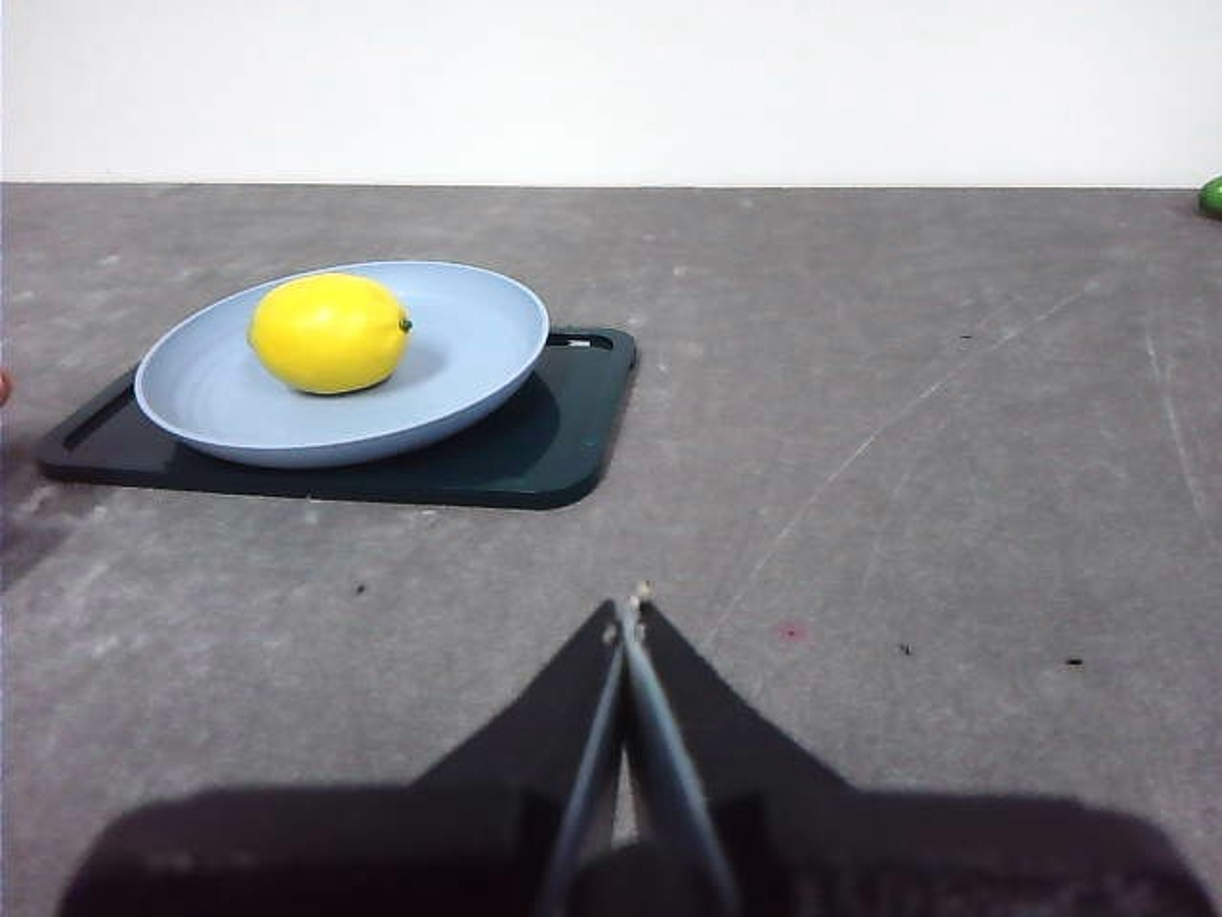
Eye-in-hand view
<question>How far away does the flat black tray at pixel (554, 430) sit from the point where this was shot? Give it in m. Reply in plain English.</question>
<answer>In this image, the depth of the flat black tray at pixel (554, 430) is roughly 0.404 m.</answer>
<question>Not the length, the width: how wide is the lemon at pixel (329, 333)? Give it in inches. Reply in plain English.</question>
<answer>The lemon at pixel (329, 333) measures 2.8 in across.</answer>
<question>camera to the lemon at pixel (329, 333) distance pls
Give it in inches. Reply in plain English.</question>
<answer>From the lens, the lemon at pixel (329, 333) is about 15.7 in away.</answer>
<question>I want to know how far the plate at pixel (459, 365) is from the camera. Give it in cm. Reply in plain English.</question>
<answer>The distance from the camera to the plate at pixel (459, 365) is 45.1 cm.</answer>
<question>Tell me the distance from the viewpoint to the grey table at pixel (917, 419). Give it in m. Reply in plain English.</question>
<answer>From where the picture was taken, the grey table at pixel (917, 419) is about 0.408 m away.</answer>
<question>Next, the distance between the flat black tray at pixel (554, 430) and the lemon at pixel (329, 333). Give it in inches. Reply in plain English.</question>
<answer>The lemon at pixel (329, 333) lies at a distance from the flat black tray at pixel (554, 430) of about 4.4 in.</answer>
